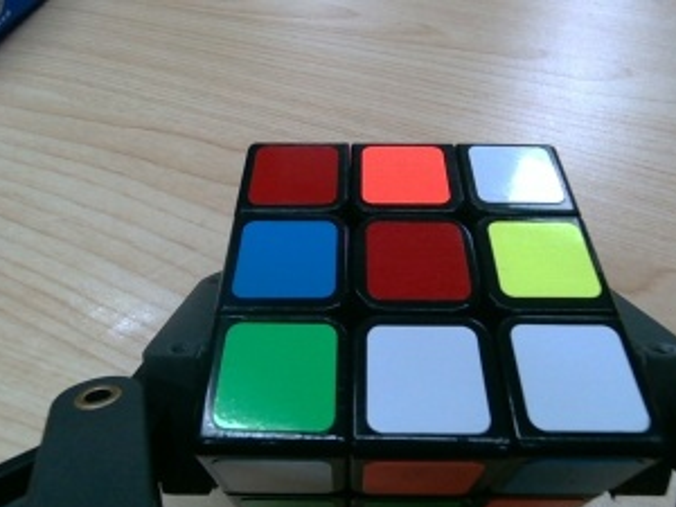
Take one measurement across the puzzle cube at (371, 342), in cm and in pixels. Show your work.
Real size ≈ 5.7 cm
Edge pixels: (212, 342), (627, 342)
Size in pixels = 627 - 212 = 415 px
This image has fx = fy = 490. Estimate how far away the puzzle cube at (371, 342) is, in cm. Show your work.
Depth = focal length · real size / size in pixels = 490 · 5.7 / 415 = 6.7 cm
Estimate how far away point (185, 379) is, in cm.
7.2
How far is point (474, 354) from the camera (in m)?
0.066
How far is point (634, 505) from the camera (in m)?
0.107
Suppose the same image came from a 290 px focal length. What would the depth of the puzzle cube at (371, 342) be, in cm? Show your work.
Depth = focal length · real size / size in pixels = 290 · 5.7 / 415 = 4.0 cm
